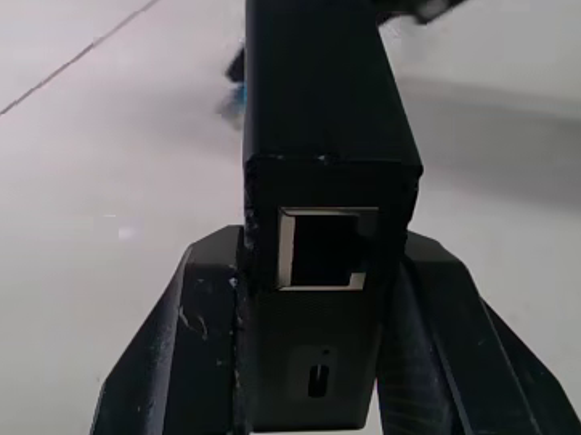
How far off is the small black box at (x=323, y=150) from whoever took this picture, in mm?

That's 75 millimetres.

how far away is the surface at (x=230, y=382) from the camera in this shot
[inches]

Maybe 2.5 inches.

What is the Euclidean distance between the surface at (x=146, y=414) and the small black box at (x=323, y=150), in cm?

Best guess: 3.5 centimetres.

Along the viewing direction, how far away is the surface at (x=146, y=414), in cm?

I'd say 6.2 centimetres.

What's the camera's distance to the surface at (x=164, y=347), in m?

The surface at (x=164, y=347) sits about 0.067 metres away.

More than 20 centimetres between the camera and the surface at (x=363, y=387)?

No.

